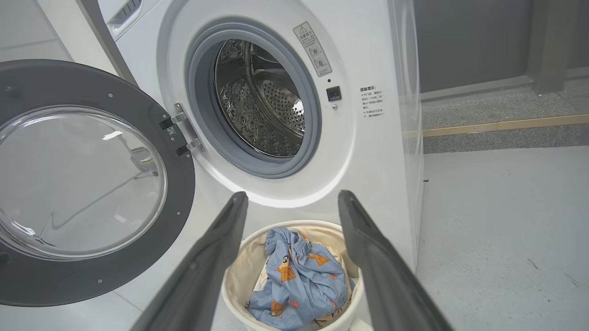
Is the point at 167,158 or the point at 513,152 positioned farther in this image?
the point at 513,152

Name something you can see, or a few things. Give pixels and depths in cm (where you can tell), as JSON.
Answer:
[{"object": "clothes", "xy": [298, 281], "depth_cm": 42.8}, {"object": "white washing machine", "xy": [368, 151], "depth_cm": 39.2}, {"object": "cream basket", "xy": [239, 267]}]

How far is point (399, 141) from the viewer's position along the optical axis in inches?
14.20

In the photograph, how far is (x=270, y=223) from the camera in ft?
2.189

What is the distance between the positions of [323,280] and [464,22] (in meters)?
1.182

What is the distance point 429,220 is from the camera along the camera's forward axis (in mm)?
686

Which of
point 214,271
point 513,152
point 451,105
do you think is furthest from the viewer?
point 451,105

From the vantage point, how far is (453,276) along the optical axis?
533 mm

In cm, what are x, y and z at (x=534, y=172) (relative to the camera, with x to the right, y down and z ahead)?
(80.2, 2.8, 71.5)

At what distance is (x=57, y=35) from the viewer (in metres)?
1.469

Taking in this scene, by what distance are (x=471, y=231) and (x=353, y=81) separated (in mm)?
584

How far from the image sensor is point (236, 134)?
0.637 metres

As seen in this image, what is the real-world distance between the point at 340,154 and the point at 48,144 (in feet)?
1.746

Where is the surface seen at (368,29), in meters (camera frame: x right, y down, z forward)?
(0.102, -0.179, 0.299)

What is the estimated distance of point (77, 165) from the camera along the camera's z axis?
0.421 m

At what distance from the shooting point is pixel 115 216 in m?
0.474

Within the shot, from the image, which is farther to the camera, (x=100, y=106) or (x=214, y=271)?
(x=100, y=106)

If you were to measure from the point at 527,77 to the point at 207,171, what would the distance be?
135.6cm
